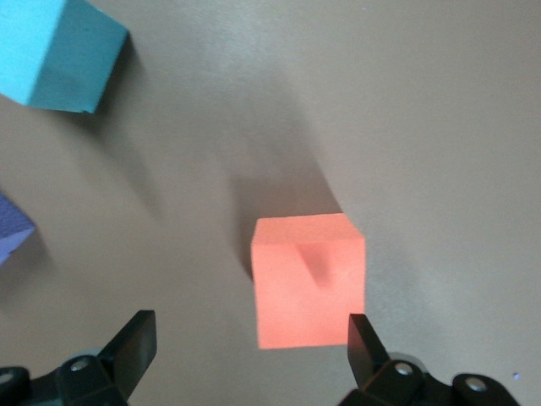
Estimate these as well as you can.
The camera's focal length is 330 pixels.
**Up or down in the image to point at the orange block at x=307, y=257?**
up

**How would you describe where the blue block at x=61, y=46 is, relative to the fingers, on all three gripper axes? (in inches) Digits only. Count right and up and forward as positive.**
[-3.7, 5.6, 0.4]

**Which side of the fingers is the orange block at x=307, y=257 on, and how far over? (in inches) Digits only. Use signs: + is right.**
1.1

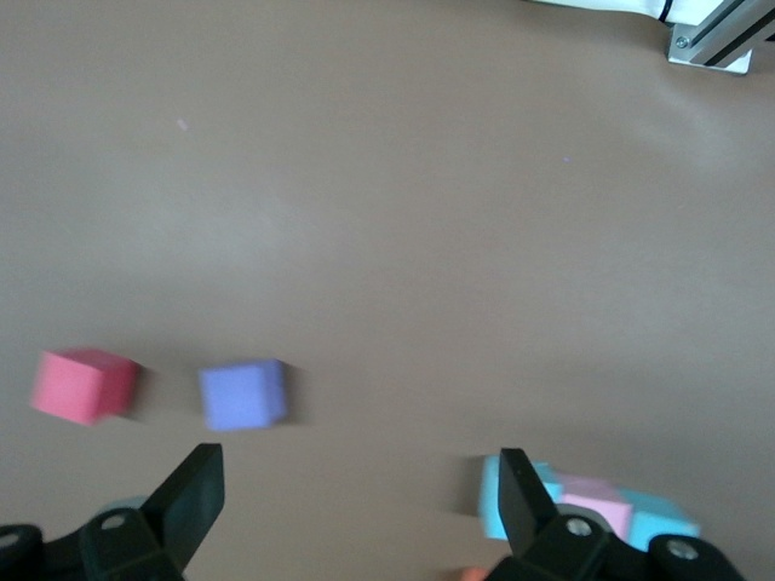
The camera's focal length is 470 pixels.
**Up or down in the image to point at the pink block at x=590, y=493?**
down

**How would you describe where the light blue block at x=658, y=515 is, relative to the fingers, on all three gripper axes? (in inches) Digits only. Count right and up and forward as positive.**
[10.1, -6.4, 10.0]

**Which side of the fingers is the purple block at x=244, y=393 on, and how far over? (in inches) Digits only. Use signs: + is right.**
-5.3

